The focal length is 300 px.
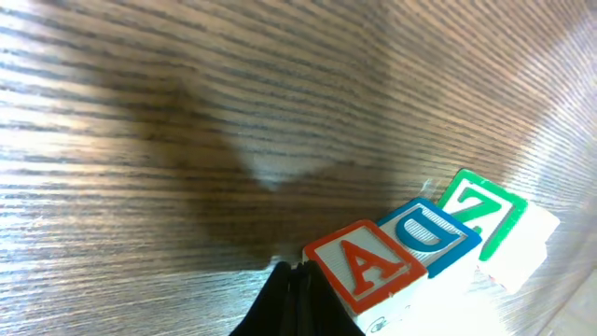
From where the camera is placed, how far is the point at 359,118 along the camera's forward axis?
9.0cm

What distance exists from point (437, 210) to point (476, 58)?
0.058m

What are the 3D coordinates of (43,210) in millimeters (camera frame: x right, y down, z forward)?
(-50, 8, 58)

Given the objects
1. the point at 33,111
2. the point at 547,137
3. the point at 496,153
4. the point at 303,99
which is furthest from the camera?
the point at 547,137

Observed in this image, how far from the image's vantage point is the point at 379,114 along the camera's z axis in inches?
3.67

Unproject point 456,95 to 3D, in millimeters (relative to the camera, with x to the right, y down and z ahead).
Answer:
(57, -26, 109)

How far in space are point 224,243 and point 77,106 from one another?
49 millimetres

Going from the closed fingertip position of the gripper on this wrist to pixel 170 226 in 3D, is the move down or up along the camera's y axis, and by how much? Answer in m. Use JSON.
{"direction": "up", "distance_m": 0.020}

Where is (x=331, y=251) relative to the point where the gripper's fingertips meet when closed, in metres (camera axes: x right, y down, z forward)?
(0.012, -0.007, 0.004)

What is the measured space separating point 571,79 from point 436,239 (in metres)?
0.121

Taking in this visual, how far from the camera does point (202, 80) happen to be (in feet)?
0.205

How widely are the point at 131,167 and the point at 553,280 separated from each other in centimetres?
58.0

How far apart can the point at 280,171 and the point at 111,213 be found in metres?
0.041

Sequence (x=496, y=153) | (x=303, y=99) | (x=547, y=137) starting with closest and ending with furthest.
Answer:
(x=303, y=99) → (x=496, y=153) → (x=547, y=137)

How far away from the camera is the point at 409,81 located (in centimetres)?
9.4

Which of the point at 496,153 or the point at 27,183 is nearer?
the point at 27,183

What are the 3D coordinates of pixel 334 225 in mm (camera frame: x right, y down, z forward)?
(13, 20, 107)

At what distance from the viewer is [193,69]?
0.060m

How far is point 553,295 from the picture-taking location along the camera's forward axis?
0.519 m

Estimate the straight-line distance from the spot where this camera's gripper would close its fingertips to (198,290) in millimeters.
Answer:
29

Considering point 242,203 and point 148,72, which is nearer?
point 148,72

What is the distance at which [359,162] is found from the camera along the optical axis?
0.099 m

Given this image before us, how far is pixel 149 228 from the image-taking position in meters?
0.072

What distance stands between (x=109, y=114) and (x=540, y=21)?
0.485 feet

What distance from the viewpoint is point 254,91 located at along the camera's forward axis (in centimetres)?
6.9

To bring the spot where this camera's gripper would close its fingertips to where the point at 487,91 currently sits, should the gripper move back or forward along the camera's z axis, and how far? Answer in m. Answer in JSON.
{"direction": "forward", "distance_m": 0.023}

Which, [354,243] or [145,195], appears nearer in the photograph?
[145,195]
